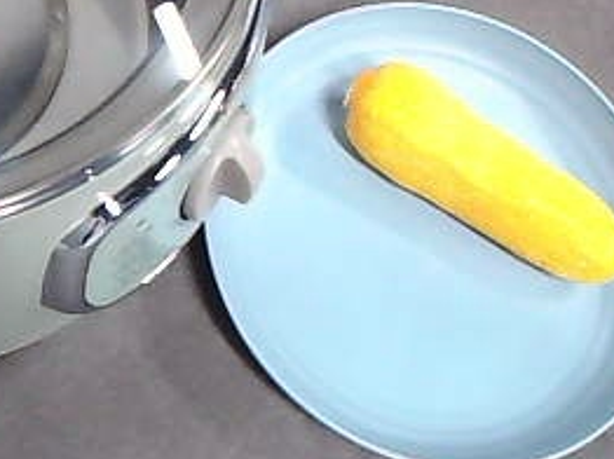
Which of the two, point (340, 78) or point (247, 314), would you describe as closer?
point (247, 314)

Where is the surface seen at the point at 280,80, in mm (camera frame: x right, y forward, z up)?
(-10, 429, 59)

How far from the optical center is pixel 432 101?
0.42m

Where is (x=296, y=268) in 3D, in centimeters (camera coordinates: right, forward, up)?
(-0.4, 40.7, -1.5)

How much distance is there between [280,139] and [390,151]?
4.4 cm

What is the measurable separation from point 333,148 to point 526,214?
0.266 feet

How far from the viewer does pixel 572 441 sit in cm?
39.5

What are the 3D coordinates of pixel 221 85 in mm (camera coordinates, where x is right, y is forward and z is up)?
(-23, 296, 39)

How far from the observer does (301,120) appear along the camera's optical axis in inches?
16.96

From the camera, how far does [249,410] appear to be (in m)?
0.39

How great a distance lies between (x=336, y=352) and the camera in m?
0.40

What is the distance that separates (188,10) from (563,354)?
213 mm

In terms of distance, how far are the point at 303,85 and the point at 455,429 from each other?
0.15 m

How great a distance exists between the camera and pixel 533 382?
16.32 inches

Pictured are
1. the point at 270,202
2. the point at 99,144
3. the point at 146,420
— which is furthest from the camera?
the point at 270,202

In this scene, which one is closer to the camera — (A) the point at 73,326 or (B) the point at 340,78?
(A) the point at 73,326

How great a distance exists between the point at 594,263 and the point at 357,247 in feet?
0.31

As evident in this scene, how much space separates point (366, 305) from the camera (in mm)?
410

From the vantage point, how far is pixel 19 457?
364mm

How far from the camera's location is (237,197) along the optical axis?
1.093 ft

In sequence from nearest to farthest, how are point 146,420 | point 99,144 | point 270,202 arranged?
point 99,144, point 146,420, point 270,202

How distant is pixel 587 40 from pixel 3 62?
25.9 centimetres

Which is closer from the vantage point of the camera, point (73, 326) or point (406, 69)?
point (73, 326)
